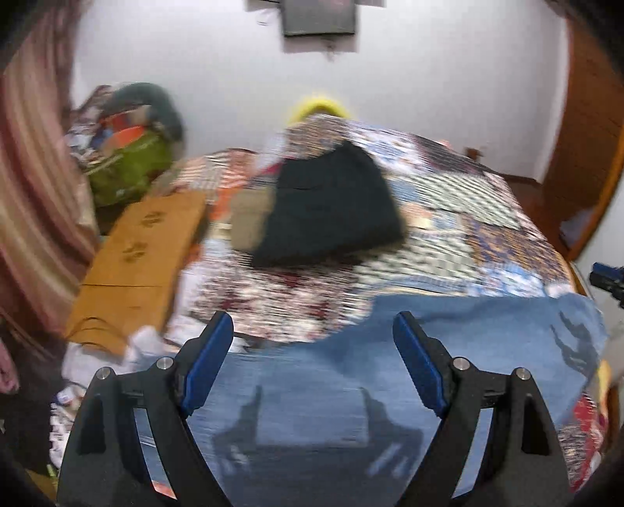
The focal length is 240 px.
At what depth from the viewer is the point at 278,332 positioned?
0.955 feet

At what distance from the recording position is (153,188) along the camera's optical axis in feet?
2.596

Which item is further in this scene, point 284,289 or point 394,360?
point 284,289

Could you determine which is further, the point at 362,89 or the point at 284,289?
the point at 362,89

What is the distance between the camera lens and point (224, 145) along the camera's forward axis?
1.363 m

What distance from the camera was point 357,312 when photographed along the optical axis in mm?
279

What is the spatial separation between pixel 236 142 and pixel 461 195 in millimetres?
1343

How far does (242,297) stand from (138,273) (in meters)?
0.317

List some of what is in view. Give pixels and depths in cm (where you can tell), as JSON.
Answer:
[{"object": "patchwork bedspread", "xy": [448, 218], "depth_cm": 37.7}, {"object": "cardboard box", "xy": [136, 265], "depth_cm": 45.6}, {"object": "curtain", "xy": [35, 156]}, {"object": "folded dark garment", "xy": [331, 211], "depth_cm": 37.5}, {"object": "green bag", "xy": [128, 172], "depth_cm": 96.0}]

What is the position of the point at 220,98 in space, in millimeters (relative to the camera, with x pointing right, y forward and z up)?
(-550, 1135, 911)

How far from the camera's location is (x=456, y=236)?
35.5cm

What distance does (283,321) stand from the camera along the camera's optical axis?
308mm

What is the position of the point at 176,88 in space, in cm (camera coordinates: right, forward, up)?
(-83.3, 103.4, 99.3)

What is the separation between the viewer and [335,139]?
582 millimetres

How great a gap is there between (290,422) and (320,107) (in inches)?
57.18

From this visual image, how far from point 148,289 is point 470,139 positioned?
2.006 meters

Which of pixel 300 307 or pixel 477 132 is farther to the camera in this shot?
pixel 477 132

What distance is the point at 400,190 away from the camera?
16.77 inches
